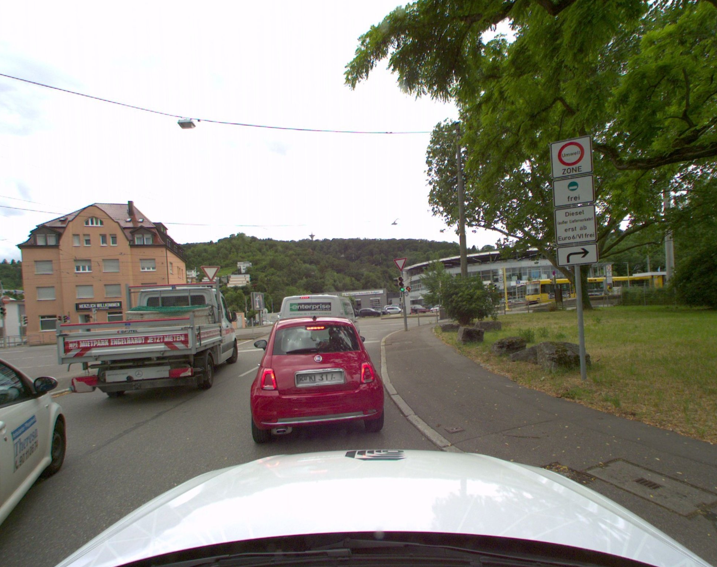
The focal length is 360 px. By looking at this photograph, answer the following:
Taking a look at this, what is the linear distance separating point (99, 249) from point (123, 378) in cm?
4929

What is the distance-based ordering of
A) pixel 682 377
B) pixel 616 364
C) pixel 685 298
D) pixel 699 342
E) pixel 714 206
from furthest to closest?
pixel 685 298, pixel 714 206, pixel 699 342, pixel 616 364, pixel 682 377

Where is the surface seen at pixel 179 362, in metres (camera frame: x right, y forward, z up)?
(-3.55, 7.14, -1.58)

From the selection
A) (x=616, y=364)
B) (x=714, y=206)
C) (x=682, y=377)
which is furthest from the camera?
(x=714, y=206)

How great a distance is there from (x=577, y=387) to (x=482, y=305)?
1326 centimetres

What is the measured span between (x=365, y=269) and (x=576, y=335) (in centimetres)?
2937

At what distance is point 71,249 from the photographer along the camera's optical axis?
45.7m

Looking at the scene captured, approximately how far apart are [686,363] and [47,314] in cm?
5820

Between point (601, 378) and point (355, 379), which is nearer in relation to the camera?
point (355, 379)

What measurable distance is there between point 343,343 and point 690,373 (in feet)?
17.9

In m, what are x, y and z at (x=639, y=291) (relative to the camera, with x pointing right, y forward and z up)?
(23.67, 29.25, -0.72)

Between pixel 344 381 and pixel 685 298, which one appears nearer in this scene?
pixel 344 381

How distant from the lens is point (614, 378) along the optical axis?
5.48 m

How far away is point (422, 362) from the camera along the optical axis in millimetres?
8974

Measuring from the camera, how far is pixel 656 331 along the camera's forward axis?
1044 centimetres

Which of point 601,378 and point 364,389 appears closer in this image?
point 364,389

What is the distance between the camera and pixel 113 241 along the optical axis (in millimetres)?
51052

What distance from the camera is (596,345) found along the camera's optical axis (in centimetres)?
892

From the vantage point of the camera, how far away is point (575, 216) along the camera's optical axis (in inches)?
230

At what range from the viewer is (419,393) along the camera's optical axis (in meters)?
5.90

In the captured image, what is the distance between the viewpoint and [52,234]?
4564 centimetres

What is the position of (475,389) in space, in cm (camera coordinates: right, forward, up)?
(199, 583, -178)

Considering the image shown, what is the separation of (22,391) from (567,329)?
14.3 meters
